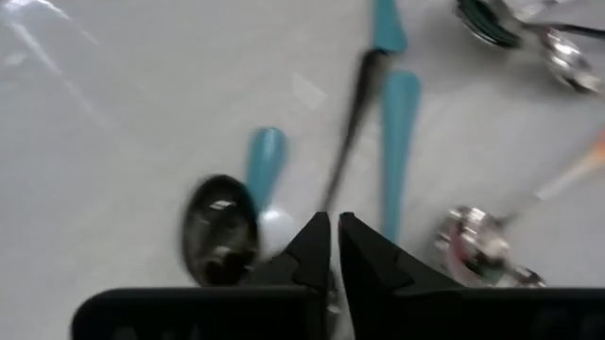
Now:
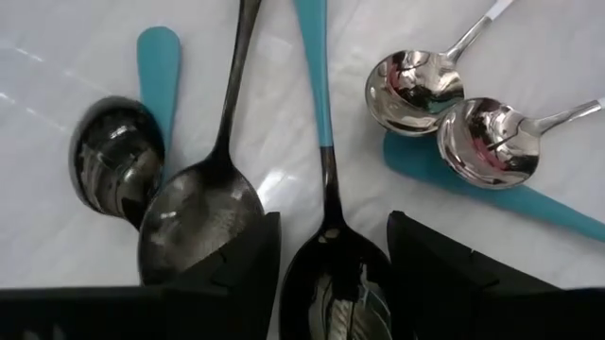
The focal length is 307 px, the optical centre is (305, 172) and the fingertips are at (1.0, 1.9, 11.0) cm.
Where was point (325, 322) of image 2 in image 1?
out of view
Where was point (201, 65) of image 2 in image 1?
[299, 167]
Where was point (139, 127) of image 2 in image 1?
[239, 203]
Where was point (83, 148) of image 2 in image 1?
[194, 212]
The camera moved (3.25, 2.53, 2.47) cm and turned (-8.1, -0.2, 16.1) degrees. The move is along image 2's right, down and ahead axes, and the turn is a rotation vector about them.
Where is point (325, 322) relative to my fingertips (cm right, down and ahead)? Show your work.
Match in image 1: out of view, so can't triangulate
Depth ~ 9.1 cm
Right of the camera = (x - centre x) * depth / focal length = (325 - 305) * 9.1 / 307 = 0.6 cm
Down from the camera = (y - centre y) * depth / focal length = (322 - 172) * 9.1 / 307 = 4.4 cm
From the fingertips = (right, down, depth) - fingertips = (0.6, 4.4, 9.1) - (1.0, 1.9, 11.0) = (-0.4, 2.5, -1.9) cm
Between the fingers? maybe
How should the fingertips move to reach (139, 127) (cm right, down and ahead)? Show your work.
Match in image 1: (239, 203)
Lens distortion: small
Without the rotation = (239, 203) rotated by (8.1, 0.2, -16.1) degrees = (246, 177)
Disparity in x = 246 - 139 = 107 px
Pixels from centre = 246 - 305 = -59 px
Depth = (focal length * move right - pixels from centre * move ahead) / disparity = (307 * 3.25 - (-59) * 2.47) / 107 = (997.75 - (-145.73)) / 107 = 1143.48 / 107 = 10.7 cm
Right of the camera = (x - centre x) * depth / focal length = (139 - 305) * 10.7 / 307 = -5.8 cm
Down from the camera = (y - centre y) * depth / focal length = (127 - 172) * 10.7 / 307 = -1.6 cm
From the fingertips = (right, down, depth) - fingertips = (-5.8, -1.6, 10.7) - (1.0, 1.9, 11.0) = (-6.8, -3.5, -0.3) cm
Between the fingers? no
